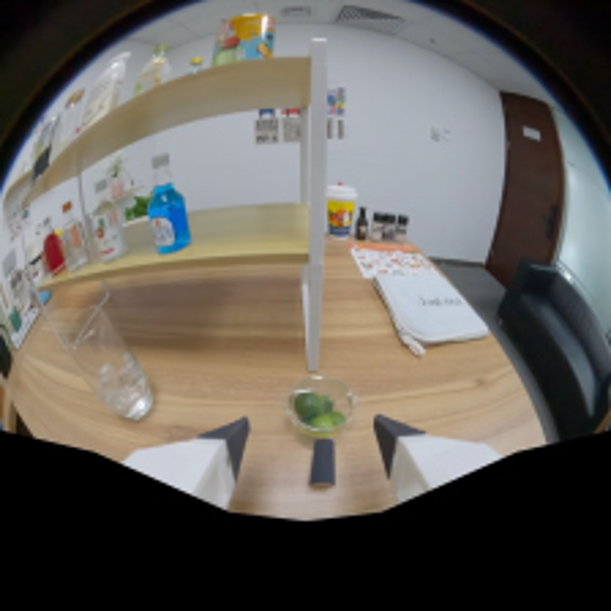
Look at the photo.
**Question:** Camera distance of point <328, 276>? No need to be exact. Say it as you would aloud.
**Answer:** forty-eight centimetres

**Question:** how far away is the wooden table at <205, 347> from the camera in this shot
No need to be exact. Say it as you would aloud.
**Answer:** thirty-two centimetres

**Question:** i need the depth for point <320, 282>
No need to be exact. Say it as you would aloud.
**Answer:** twenty-one centimetres

